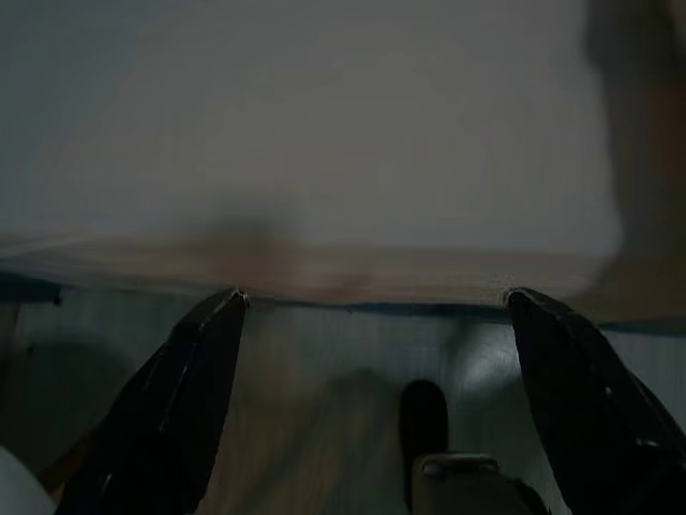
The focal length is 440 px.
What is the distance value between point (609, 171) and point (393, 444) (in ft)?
1.822

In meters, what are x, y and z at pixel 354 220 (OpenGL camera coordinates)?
(0.005, 0.020, -0.251)

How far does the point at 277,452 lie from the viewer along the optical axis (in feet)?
2.364

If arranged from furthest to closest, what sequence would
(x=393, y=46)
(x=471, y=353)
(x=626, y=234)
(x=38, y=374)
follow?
(x=38, y=374) > (x=471, y=353) > (x=393, y=46) > (x=626, y=234)

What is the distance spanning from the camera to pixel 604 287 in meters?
0.237

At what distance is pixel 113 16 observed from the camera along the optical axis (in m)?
0.306

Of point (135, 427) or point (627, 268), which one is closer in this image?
point (135, 427)

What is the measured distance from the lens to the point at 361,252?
9.89 inches

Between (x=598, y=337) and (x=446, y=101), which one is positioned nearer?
(x=598, y=337)

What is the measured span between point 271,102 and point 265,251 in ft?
0.302

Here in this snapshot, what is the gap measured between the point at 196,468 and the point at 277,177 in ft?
0.669

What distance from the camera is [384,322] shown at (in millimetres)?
679

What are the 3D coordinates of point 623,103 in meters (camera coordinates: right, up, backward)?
(0.146, 0.080, -0.229)

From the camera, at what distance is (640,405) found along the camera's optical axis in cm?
6.7

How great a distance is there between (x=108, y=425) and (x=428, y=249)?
0.200m

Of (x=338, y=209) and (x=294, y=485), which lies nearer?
(x=338, y=209)

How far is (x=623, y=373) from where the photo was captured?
0.072 m

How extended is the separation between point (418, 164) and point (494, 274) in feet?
0.248

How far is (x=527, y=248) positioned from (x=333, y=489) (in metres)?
0.599

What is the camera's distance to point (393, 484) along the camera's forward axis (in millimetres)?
662

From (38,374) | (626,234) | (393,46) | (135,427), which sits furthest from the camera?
(38,374)

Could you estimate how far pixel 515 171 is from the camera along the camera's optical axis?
236mm

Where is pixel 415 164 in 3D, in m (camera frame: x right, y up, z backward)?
(0.039, 0.051, -0.247)
